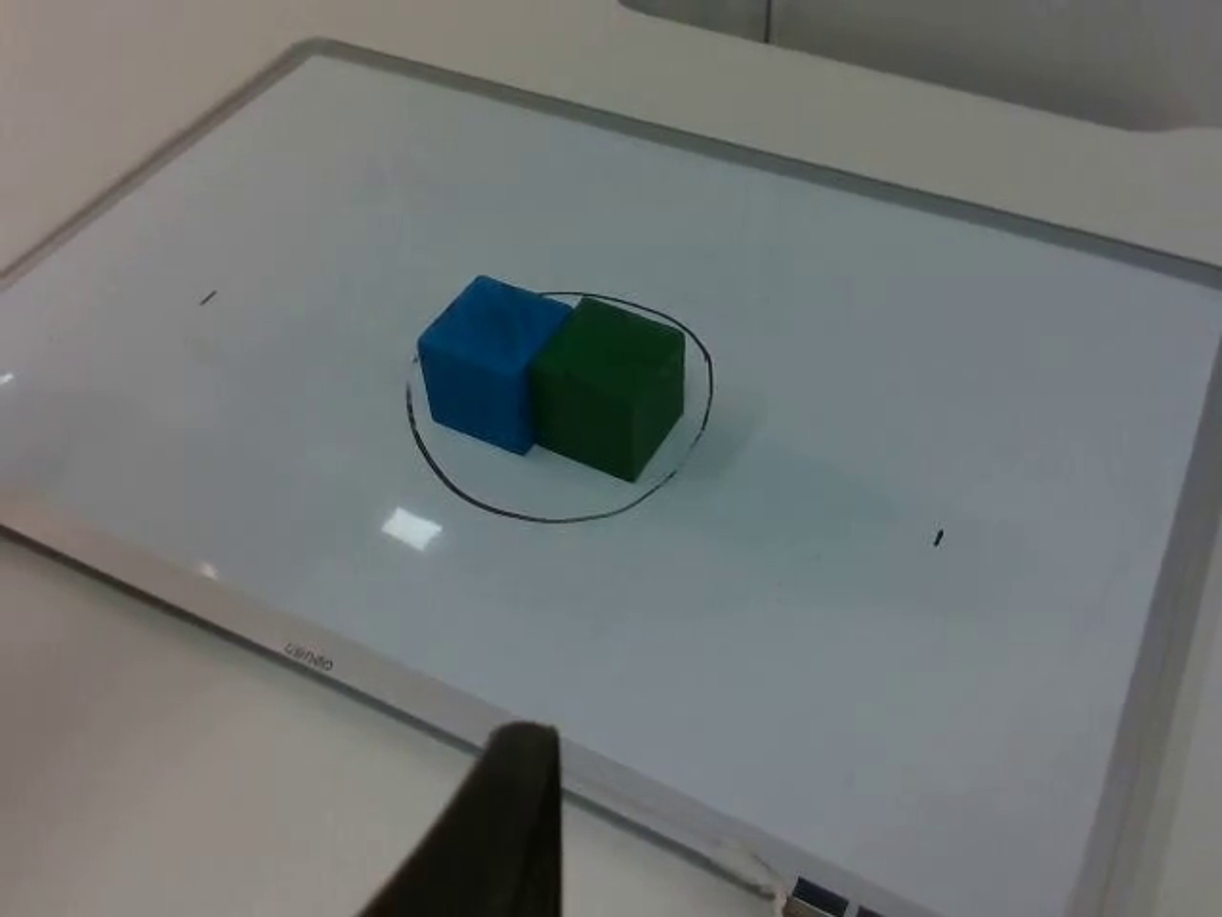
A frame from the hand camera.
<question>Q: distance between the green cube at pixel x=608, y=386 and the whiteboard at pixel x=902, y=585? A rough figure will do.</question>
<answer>6 inches</answer>
